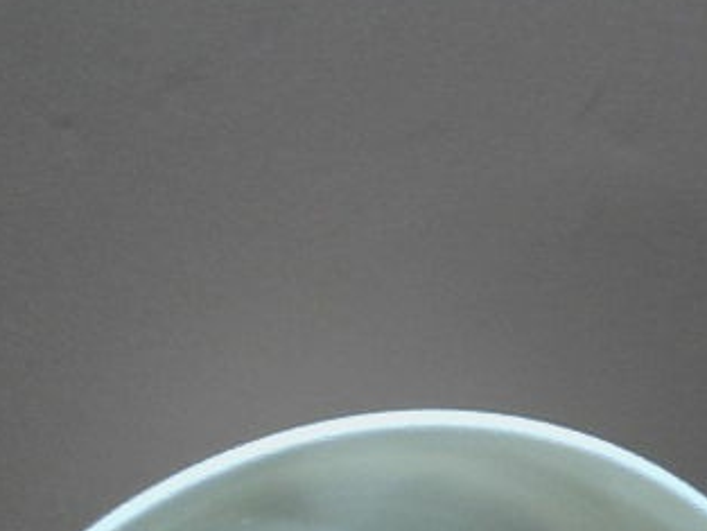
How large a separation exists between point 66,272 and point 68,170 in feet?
0.049

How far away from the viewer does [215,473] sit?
0.376 ft

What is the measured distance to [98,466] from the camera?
15.9cm

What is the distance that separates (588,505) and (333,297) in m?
0.050

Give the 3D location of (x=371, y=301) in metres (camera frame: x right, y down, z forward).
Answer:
(0.003, 0.006, 0.164)

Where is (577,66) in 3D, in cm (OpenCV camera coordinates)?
(3.6, -3.2, 16.9)

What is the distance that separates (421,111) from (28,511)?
3.31 inches

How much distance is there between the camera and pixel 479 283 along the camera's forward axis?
16.6 centimetres

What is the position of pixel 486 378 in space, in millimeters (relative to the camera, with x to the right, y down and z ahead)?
(21, 18, 166)

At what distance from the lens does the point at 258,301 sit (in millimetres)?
163

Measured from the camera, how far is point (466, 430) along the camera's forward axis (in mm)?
118

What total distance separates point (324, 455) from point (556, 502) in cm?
3.6

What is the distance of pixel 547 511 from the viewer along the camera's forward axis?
15.6 cm

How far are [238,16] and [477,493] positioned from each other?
81 millimetres

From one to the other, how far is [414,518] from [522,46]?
77 mm

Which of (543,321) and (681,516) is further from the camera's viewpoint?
(543,321)

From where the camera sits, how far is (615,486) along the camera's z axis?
0.130 m

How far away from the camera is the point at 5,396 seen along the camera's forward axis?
0.158 m

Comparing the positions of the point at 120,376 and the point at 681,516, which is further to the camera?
the point at 120,376

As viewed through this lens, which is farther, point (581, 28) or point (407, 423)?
point (581, 28)

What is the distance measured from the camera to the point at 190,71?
0.162 metres
